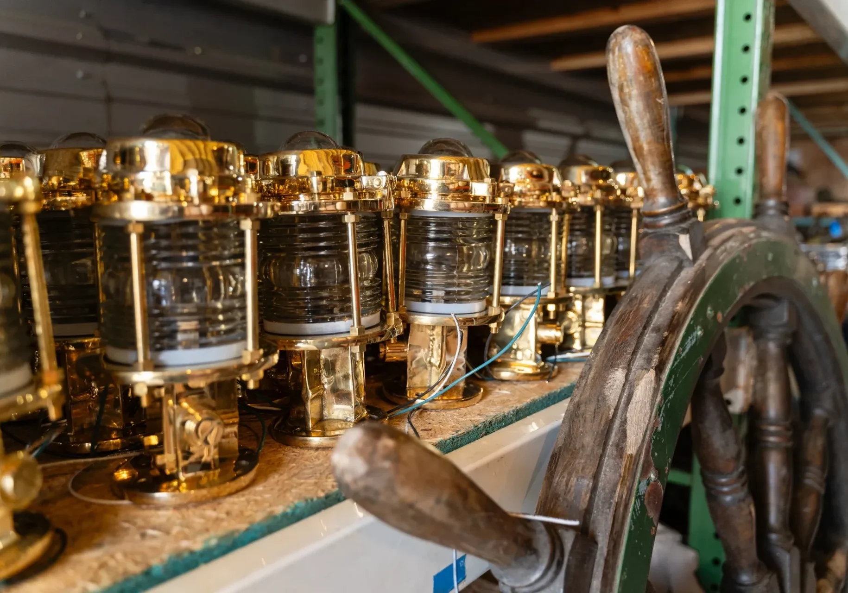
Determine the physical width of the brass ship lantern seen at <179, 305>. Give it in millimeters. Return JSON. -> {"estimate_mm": 117}
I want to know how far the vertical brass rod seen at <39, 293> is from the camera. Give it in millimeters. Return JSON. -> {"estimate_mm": 601}
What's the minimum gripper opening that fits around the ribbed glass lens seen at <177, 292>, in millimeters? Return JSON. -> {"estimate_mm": 117}
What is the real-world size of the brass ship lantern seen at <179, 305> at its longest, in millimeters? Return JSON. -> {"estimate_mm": 294}
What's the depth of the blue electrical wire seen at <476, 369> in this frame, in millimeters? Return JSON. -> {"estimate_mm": 871}
